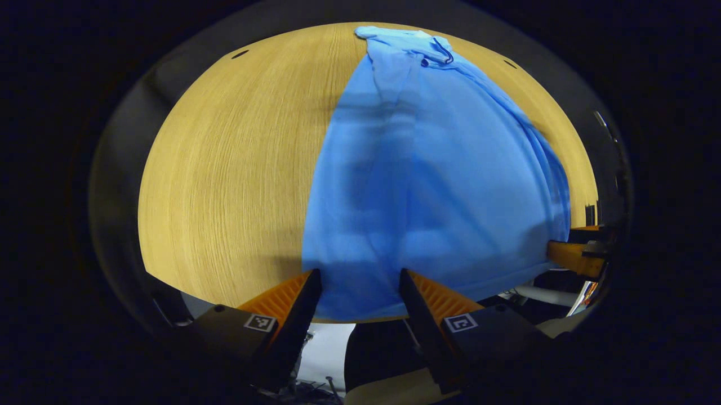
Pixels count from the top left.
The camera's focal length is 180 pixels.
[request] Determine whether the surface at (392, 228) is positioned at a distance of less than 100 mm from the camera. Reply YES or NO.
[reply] NO
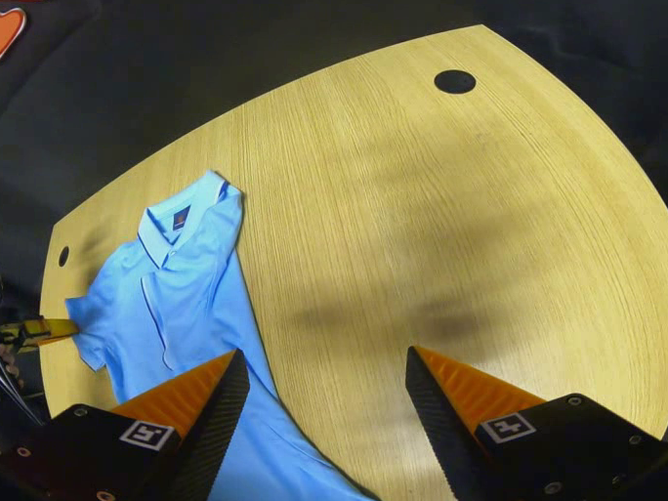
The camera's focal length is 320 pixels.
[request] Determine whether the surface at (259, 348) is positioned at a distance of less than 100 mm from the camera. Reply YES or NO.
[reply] NO
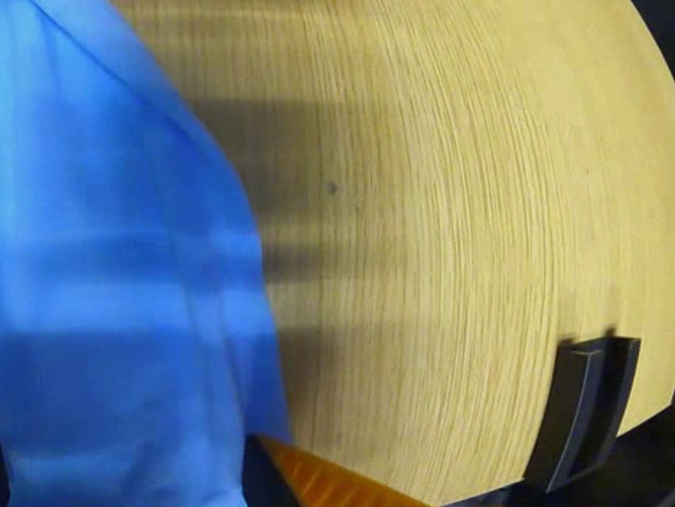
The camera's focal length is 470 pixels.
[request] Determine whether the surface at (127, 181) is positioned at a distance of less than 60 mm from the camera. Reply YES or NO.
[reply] NO
